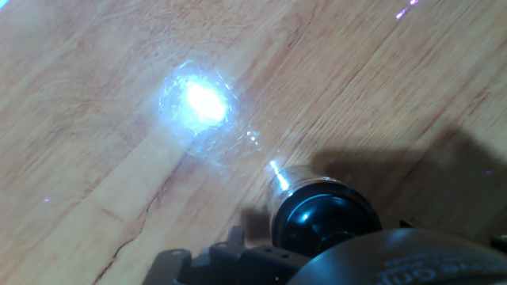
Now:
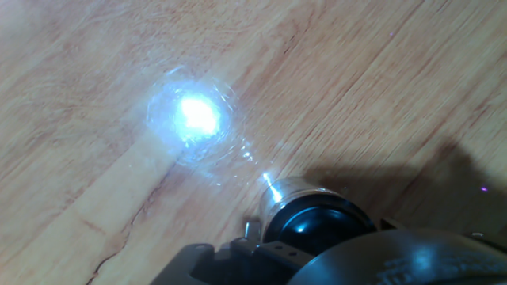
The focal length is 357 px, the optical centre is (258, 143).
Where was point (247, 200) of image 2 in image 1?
[255, 188]
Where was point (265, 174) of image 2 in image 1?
[272, 163]
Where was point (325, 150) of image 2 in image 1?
[329, 138]
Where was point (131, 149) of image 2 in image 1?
[144, 140]
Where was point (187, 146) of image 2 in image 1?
[197, 137]
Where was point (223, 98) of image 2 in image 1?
[230, 90]
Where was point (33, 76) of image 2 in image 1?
[50, 73]
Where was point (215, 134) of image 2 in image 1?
[223, 125]
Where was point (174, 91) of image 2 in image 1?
[184, 84]
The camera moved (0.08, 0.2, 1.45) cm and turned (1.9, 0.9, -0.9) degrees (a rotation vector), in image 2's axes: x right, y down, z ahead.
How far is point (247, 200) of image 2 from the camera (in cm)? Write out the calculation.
In image 1: (255, 188)
Lens distortion: small
Corrected for the turn = (255, 188) rotated by (-1.9, -0.9, 0.9) degrees = (249, 200)
Shift in x = 249 - 247 = 2 px, too small to triangulate
Estimated depth ≈ 30.3 cm
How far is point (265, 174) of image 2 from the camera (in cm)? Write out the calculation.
In image 1: (272, 163)
Lens distortion: small
Corrected for the turn = (272, 163) rotated by (-1.9, -0.9, 0.9) degrees = (266, 175)
Shift in x = 266 - 265 = 1 px, too small to triangulate
Estimated depth ≈ 30.4 cm
